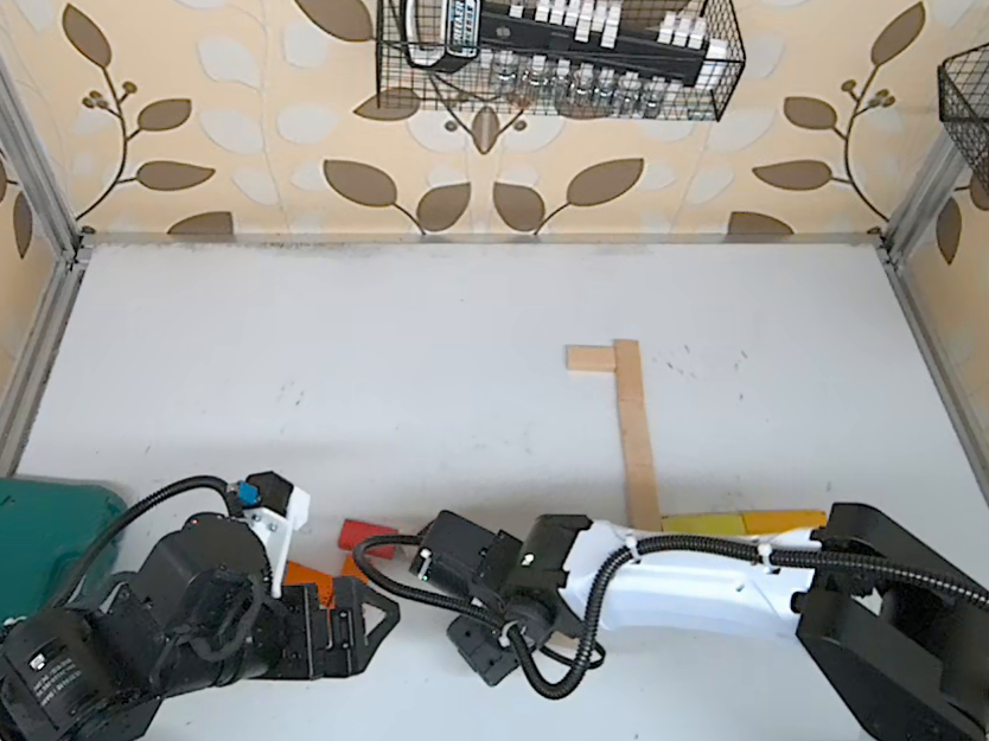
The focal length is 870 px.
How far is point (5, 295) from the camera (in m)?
1.072
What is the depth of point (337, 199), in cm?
121.3
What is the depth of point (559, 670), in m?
0.864
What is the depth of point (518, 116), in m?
1.110
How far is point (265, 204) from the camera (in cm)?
121.6
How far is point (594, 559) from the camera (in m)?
0.606
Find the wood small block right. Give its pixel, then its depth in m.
(581, 359), 1.092 m
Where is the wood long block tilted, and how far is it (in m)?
(630, 390), 1.063 m
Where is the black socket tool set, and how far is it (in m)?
(447, 20), 0.873 m
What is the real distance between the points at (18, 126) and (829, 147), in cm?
104.2
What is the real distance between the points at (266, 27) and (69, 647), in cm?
73.9
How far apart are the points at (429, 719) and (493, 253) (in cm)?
61.9
